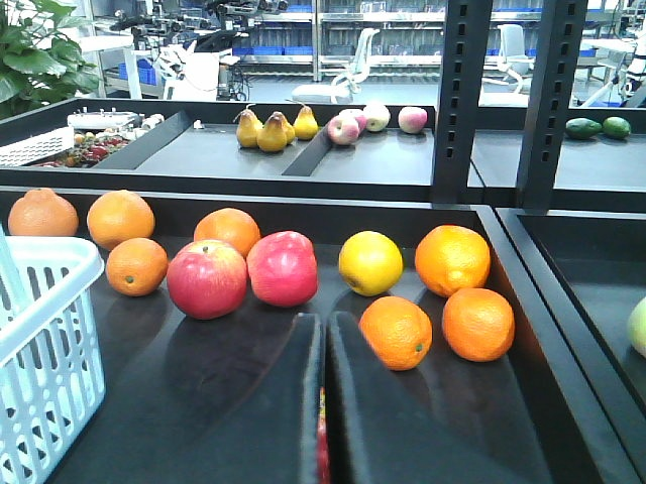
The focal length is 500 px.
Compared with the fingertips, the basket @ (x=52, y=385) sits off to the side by 0.197m to the left.
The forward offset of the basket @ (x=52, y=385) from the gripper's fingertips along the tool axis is 0.205m.
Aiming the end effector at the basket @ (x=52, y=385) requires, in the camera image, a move down.
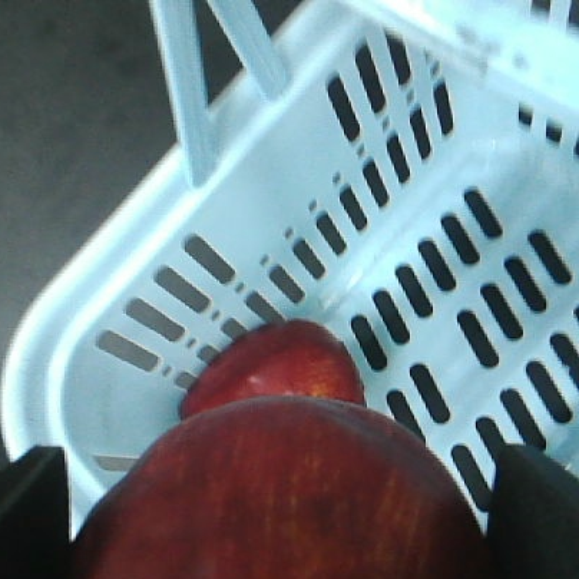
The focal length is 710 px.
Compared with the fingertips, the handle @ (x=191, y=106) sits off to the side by 0.027m to the left.
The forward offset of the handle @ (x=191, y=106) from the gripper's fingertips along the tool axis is 0.133m.
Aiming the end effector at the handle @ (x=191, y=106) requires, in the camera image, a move up.
